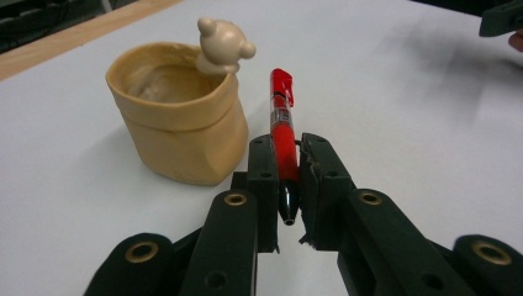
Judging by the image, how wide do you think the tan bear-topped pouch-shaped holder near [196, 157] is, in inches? Best guess: 2.9 inches.
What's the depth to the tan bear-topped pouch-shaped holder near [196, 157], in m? Depth: 0.172 meters.
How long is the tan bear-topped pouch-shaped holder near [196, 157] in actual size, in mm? I'd put the tan bear-topped pouch-shaped holder near [196, 157] at 106 millimeters.
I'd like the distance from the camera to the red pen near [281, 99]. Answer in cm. I'd say 15.5 centimeters.
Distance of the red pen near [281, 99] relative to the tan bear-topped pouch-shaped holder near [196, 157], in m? Roughly 0.066 meters in a straight line.
